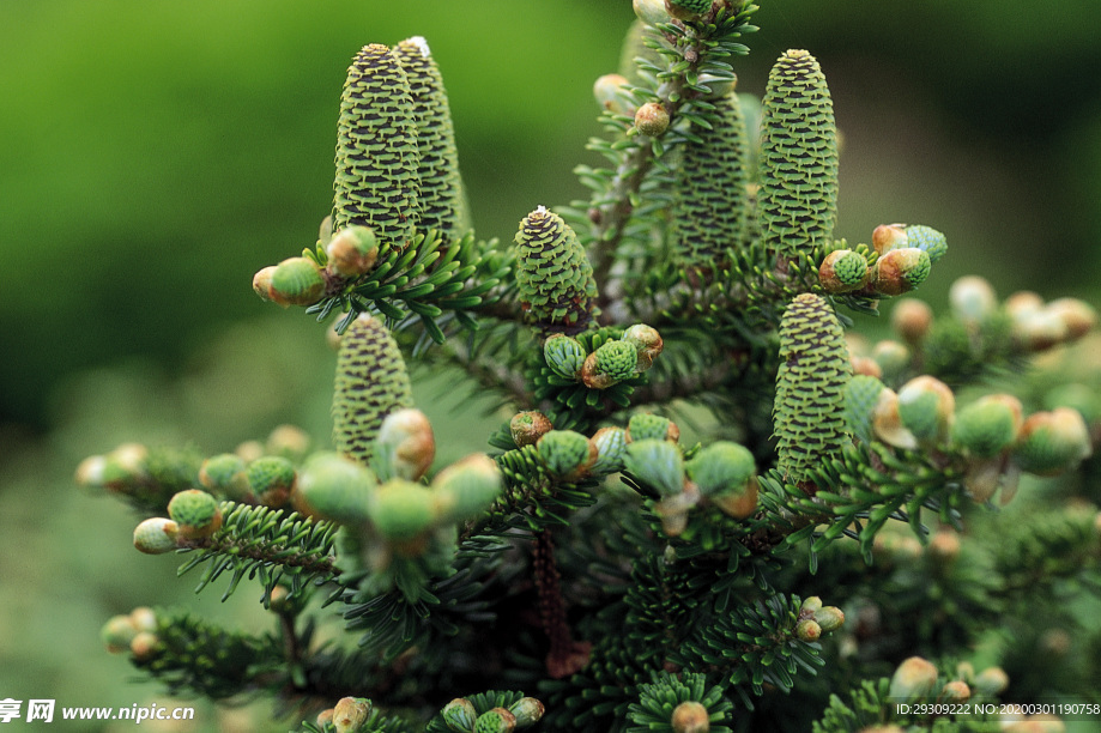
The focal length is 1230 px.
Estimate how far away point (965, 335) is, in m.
0.46
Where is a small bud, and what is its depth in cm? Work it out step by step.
Location: (334, 488)
Edges: (295, 482), (374, 494)
Span in the image = sqrt((374 - 295)^2 + (494 - 482)^2) = 80 px
True span ≈ 1.7 cm
Distance from the camera = focal length * true span / span in the image = 1230 * 1.7 / 80 = 26.1 cm
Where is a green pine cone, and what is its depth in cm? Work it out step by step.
Location: (798, 158)
Edges: (796, 254), (798, 50)
Span in the image = sqrt((798 - 796)^2 + (254 - 50)^2) = 204 px
True span ≈ 5.8 cm
Distance from the camera = focal length * true span / span in the image = 1230 * 5.8 / 204 = 35.0 cm
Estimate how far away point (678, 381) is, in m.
0.39
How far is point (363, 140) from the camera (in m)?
0.33
